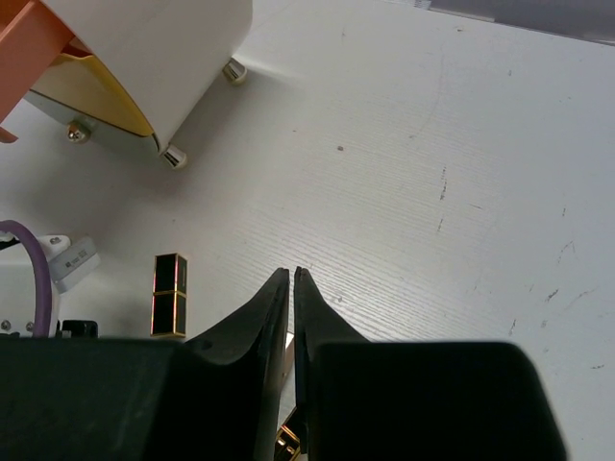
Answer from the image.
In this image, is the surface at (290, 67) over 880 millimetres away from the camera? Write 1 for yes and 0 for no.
0
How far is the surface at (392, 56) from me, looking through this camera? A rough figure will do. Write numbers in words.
Four hundred thirty millimetres
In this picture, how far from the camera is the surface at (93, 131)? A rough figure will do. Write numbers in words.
Three hundred seventy-six millimetres
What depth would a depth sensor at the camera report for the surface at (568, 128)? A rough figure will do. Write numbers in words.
Three hundred sixty-seven millimetres
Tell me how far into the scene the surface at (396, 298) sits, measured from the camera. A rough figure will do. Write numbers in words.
Three hundred twenty-seven millimetres
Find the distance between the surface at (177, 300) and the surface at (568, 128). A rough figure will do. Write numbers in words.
Four hundred nine millimetres
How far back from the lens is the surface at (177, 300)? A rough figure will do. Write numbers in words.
Three hundred thirty-three millimetres
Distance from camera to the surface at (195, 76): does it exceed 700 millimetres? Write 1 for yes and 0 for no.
0
